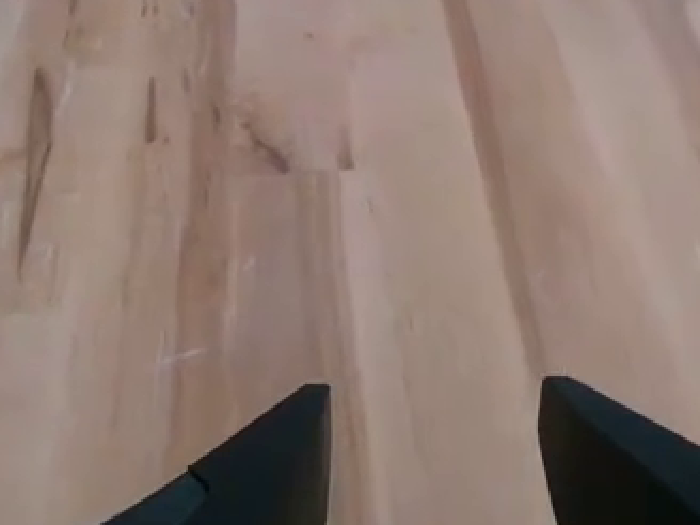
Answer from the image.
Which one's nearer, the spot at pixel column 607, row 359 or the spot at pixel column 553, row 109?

The spot at pixel column 607, row 359

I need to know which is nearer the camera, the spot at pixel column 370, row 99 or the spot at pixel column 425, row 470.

The spot at pixel column 425, row 470

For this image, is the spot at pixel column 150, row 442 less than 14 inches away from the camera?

Yes

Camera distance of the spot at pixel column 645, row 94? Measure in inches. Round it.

11 inches

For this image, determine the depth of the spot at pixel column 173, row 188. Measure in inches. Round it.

10 inches

